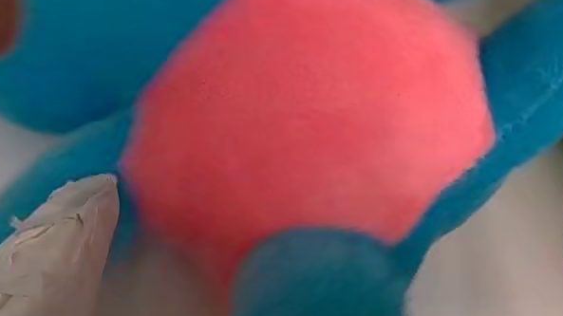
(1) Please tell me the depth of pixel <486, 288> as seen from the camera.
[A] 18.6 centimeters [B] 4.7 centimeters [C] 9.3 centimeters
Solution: [A]
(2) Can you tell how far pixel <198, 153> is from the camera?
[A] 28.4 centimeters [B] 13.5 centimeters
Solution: [B]
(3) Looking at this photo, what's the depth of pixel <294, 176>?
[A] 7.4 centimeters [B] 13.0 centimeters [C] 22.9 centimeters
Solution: [B]
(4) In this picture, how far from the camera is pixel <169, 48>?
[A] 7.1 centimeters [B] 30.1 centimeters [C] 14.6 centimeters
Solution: [C]
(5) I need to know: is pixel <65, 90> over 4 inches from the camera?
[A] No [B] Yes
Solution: [B]
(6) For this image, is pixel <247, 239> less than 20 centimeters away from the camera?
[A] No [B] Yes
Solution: [B]
